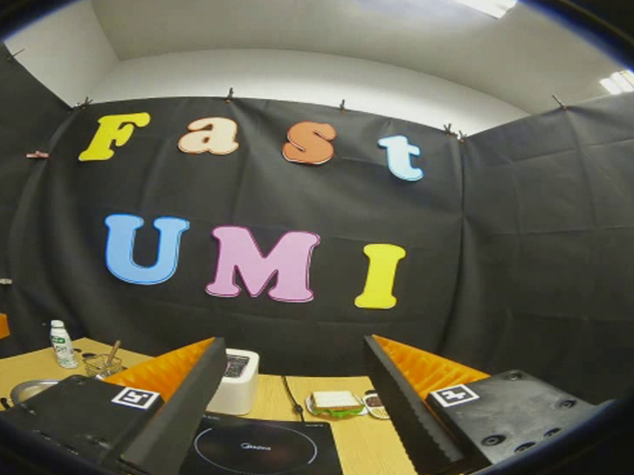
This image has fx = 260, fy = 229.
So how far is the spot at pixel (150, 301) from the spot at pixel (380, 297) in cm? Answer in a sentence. A straight line from the spot at pixel (150, 301) to the spot at pixel (380, 297) would be 83.7cm long.
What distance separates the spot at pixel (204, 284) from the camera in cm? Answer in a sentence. The camera depth at the spot at pixel (204, 284) is 81.1cm.
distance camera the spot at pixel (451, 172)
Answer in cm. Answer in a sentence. In camera coordinates, the spot at pixel (451, 172) has a depth of 101.3cm.
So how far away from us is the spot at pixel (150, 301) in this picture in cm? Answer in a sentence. Measured from the camera, the spot at pixel (150, 301) is 76.9cm away.
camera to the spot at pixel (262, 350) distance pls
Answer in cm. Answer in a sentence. The distance between the camera and the spot at pixel (262, 350) comes out to 80.9cm.
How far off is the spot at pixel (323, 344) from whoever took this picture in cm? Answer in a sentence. The estimated depth of the spot at pixel (323, 344) from the camera is 84.7cm.
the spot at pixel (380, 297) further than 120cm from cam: No
